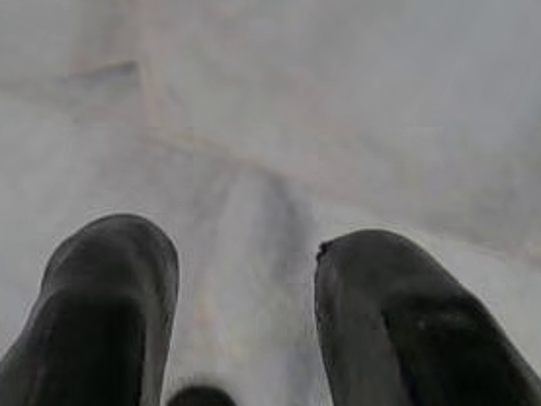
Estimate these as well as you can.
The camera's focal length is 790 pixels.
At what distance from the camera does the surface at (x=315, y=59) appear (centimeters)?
67.1 cm
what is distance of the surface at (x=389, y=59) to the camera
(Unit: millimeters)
676 mm
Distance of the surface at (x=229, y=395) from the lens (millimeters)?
642 mm
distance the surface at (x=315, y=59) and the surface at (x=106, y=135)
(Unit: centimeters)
18.7 cm
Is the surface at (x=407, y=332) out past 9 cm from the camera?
no
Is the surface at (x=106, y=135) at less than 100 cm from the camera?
yes
